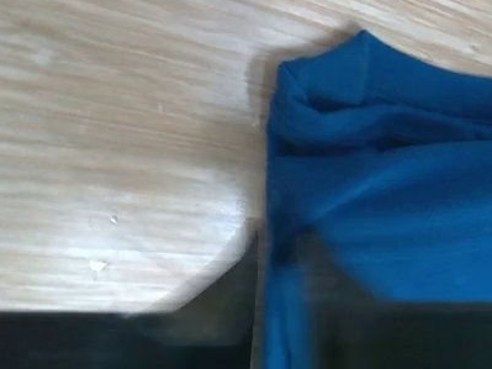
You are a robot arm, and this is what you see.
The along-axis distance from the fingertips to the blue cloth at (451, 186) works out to 3.0 centimetres.
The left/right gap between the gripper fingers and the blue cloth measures 6.2 centimetres right.
